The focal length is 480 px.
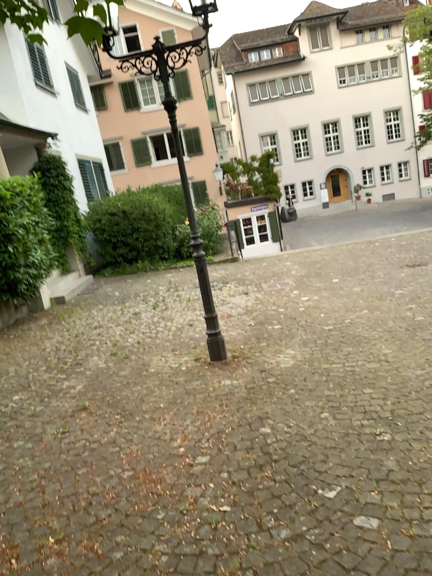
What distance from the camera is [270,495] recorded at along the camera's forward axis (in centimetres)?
251

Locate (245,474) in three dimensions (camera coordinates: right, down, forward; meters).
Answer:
(0.16, 1.07, 2.74)

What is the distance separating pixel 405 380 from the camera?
12.3 feet

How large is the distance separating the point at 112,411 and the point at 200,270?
1.53 metres

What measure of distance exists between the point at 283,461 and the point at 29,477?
5.46 feet

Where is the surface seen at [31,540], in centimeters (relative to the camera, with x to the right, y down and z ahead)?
(-96, 131, 249)

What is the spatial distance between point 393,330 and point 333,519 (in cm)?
312

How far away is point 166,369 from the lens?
493 centimetres

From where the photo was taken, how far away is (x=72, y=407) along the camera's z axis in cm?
427

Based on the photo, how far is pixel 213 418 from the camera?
357 centimetres

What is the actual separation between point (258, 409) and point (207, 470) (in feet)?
2.77

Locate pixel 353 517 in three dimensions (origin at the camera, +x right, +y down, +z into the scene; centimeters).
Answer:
(63, 106, 222)

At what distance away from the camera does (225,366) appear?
4703mm

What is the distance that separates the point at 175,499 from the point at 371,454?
1.12 m

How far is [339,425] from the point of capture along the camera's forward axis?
314 cm

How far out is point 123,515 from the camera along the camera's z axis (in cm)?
255

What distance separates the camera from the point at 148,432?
3.52m
